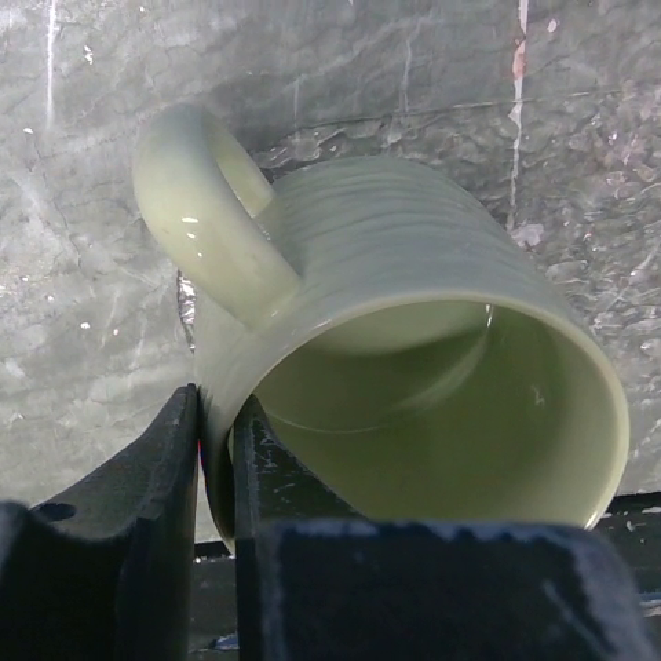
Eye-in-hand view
whats the distance gripper tips -> the pale green mug Answer: 0.061 meters
